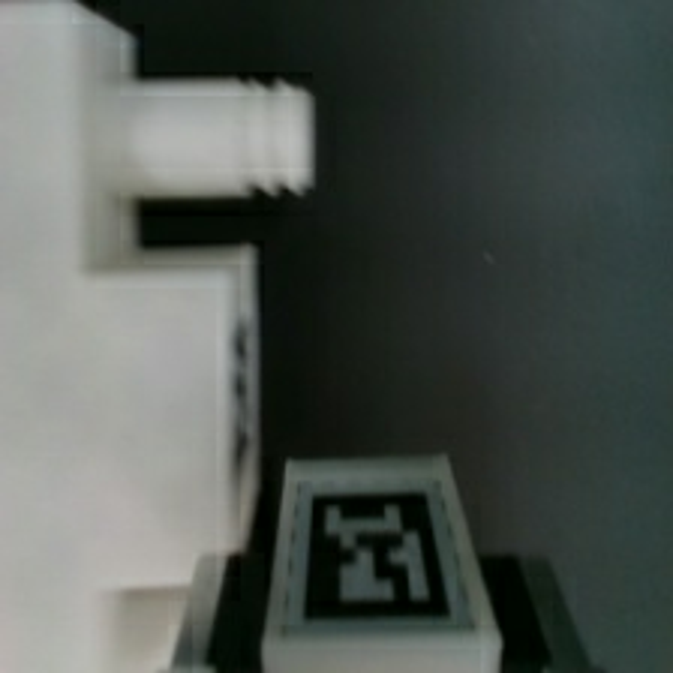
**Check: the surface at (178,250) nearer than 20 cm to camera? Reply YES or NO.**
YES

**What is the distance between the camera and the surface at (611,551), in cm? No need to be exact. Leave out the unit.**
14

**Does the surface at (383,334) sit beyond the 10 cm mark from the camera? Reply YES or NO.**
YES

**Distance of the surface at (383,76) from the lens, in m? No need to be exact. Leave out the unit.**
0.13

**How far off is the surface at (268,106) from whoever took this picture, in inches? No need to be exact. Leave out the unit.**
4

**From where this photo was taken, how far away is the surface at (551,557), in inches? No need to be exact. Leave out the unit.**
6

